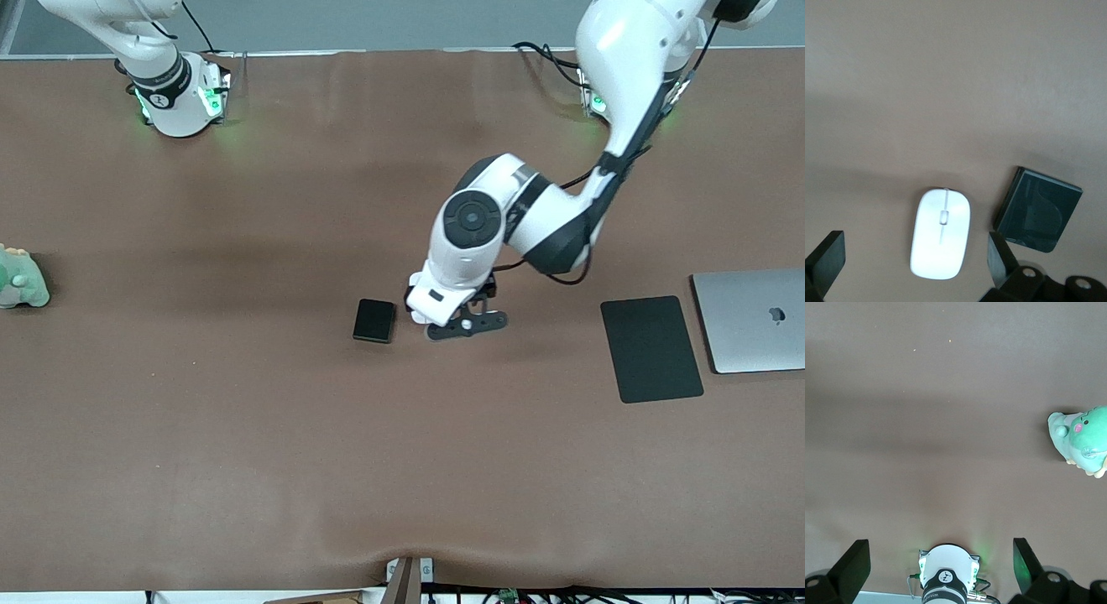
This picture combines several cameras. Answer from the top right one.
<question>how far left-right is the white mouse at x=941, y=234 relative to the hand</question>
<answer>2.1 centimetres right</answer>
<question>Say the depth of the white mouse at x=941, y=234.</question>
<answer>About 25.4 centimetres</answer>
